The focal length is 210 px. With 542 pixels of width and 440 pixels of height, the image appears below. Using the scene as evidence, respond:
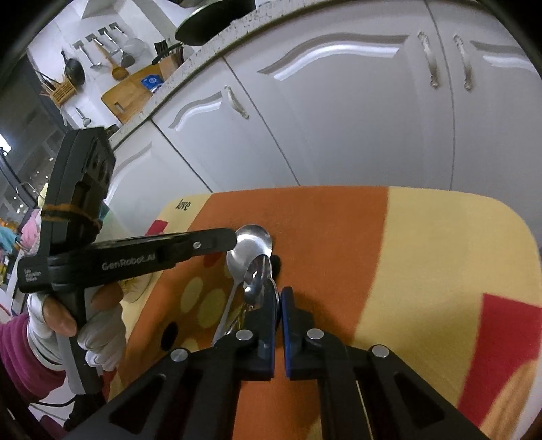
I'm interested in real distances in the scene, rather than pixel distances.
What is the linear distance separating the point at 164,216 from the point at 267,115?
344mm

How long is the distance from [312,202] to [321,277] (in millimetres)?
84

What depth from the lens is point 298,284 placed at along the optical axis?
15.9 cm

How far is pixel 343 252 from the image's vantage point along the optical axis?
15.7 centimetres

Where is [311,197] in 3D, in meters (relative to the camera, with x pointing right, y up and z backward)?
(0.040, 0.044, -0.211)

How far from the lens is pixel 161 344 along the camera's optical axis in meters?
0.186

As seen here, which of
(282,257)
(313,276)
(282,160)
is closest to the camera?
(313,276)

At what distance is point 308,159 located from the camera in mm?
533

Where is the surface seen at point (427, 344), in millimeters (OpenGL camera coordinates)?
(93, -62, -88)

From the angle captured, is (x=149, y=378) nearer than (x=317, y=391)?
Yes

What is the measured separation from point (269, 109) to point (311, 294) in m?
0.464

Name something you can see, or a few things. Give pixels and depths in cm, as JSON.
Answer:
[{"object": "cloth-covered worktop", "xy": [440, 244], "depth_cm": 11.7}]

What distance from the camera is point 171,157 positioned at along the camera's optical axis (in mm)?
733

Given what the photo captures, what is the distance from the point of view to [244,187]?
30.99 inches

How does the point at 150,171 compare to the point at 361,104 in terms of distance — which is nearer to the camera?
the point at 361,104

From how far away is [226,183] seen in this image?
2.674 feet

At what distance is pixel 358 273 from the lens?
0.461 ft

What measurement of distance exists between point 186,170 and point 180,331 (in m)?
0.779
